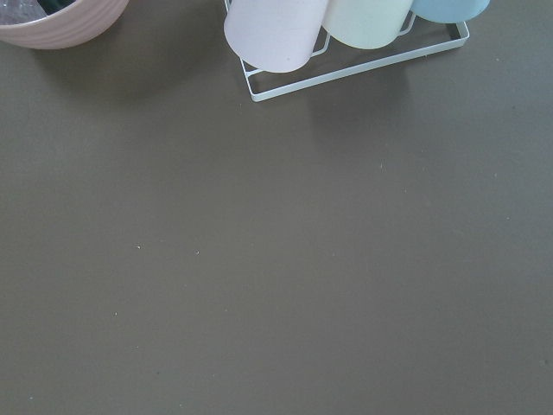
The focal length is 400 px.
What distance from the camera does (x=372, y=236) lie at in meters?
0.384

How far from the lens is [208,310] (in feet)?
1.243

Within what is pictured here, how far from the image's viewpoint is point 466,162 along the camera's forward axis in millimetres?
392

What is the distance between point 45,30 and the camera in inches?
13.59

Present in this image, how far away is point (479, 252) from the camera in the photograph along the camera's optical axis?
1.239 ft

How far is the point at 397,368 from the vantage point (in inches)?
14.30

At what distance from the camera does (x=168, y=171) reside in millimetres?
403

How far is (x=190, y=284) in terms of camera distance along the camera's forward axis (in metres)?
0.383

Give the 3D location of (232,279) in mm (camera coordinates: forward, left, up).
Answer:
(383, 42, -66)

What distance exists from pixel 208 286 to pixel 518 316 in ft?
0.944

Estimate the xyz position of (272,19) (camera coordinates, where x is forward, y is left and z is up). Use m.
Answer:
(0.286, 0.003, 0.135)

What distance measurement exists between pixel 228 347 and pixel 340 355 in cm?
10.3

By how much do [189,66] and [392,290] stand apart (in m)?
0.304

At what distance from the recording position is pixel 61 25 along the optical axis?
34.7 cm

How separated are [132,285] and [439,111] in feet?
1.135

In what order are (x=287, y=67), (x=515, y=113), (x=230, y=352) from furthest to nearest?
(x=515, y=113), (x=230, y=352), (x=287, y=67)

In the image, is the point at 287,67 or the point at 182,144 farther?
the point at 182,144

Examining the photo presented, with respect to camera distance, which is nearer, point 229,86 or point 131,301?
point 131,301

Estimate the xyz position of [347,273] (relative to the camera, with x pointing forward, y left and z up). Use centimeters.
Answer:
(37.9, -6.7, -6.0)

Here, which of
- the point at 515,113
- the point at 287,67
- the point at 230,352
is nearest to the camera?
the point at 287,67

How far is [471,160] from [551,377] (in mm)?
209

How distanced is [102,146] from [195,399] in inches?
10.36

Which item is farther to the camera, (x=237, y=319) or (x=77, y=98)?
(x=77, y=98)
